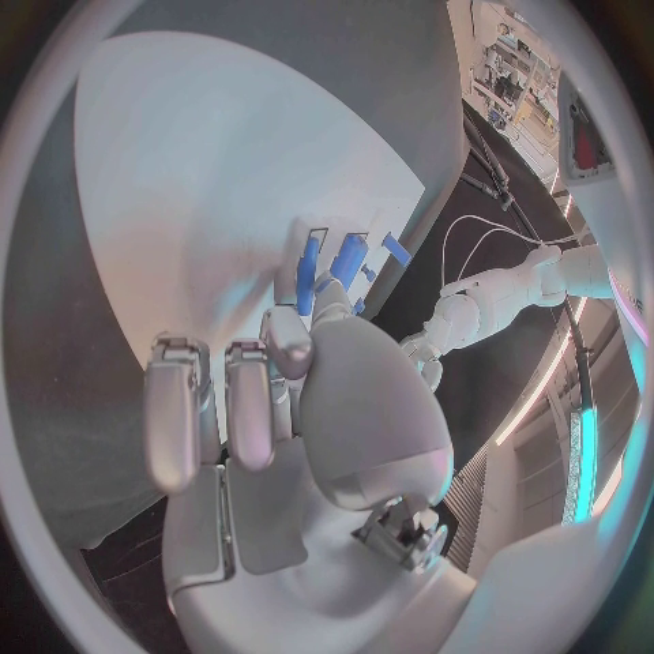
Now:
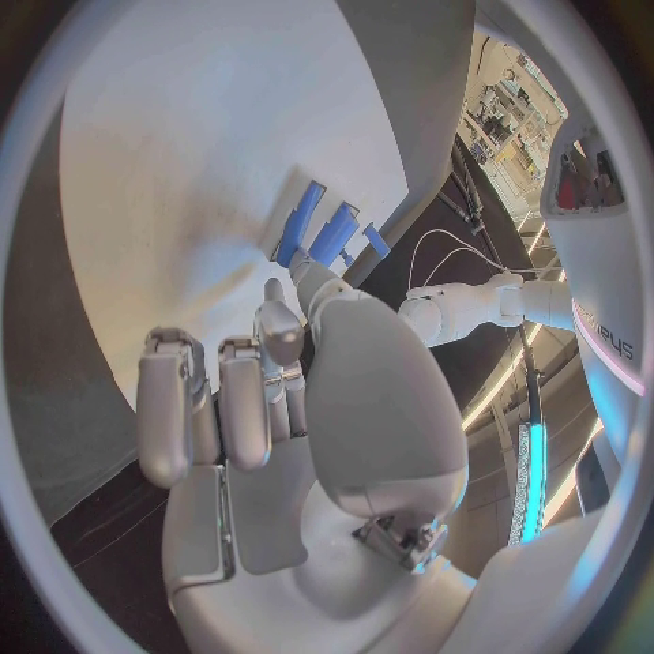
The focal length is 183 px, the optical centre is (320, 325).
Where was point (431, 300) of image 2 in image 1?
[466, 294]
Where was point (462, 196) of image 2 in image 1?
[486, 172]
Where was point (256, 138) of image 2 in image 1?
[253, 212]
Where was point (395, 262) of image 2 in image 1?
[425, 261]
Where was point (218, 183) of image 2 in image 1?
[231, 257]
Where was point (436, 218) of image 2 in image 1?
[463, 203]
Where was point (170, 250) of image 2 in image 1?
[203, 315]
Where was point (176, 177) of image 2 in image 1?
[196, 266]
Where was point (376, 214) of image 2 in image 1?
[393, 222]
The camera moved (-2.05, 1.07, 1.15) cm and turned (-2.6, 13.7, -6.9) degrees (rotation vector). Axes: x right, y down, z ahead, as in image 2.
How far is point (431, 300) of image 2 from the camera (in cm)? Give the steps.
In image 1: (466, 294)
Lens distortion: too large to triangulate
Depth by eye ≈ 35.4 cm
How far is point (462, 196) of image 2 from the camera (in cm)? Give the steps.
In image 1: (486, 172)
Lens distortion: too large to triangulate
Depth by eye ≈ 53.3 cm
